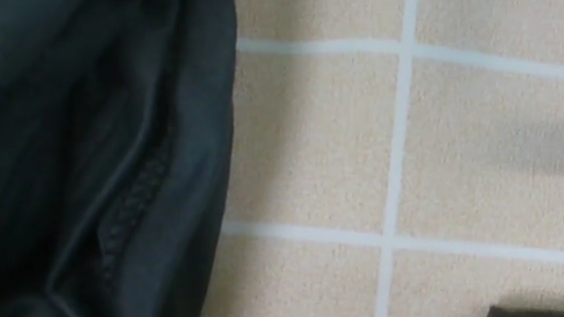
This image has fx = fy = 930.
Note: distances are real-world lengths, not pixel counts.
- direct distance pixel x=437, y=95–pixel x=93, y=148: 7 cm
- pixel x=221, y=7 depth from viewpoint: 17 cm
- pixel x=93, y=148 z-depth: 17 cm
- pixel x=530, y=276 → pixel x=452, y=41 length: 5 cm
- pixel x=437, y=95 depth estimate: 19 cm
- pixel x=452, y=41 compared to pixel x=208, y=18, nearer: Pixel x=208, y=18
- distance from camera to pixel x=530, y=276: 19 cm
